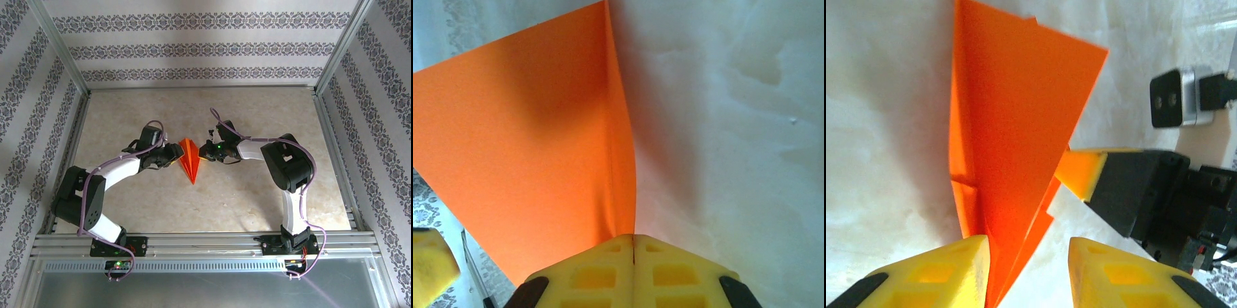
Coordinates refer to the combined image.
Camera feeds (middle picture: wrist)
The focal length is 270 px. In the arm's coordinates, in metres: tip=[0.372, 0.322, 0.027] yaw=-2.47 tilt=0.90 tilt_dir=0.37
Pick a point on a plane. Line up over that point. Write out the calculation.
Plane: at (528, 158)
Spot straight below the gripper: (662, 234)
Offset right in the image ≈ -0.040 m
Offset up in the image ≈ 0.028 m
Image right, in the arm's axes = (cos(yaw), sin(yaw)) = (cos(-2.47), sin(-2.47)) = (-0.783, -0.622)
Image up, in the arm's axes = (-sin(yaw), cos(yaw)) = (0.622, -0.783)
Move = offset right × image right + offset up × image up = -0.040 × (-0.783, -0.622) + 0.028 × (0.622, -0.783) = (0.049, 0.003) m
New position = tip + move = (0.372, 0.322) + (0.049, 0.003) = (0.421, 0.325) m
Distance to move = √(0.049² + 0.003²) = 0.049 m
Lined up before the move (within 0.02 m)? 0.049 ≥ 0.02, so no
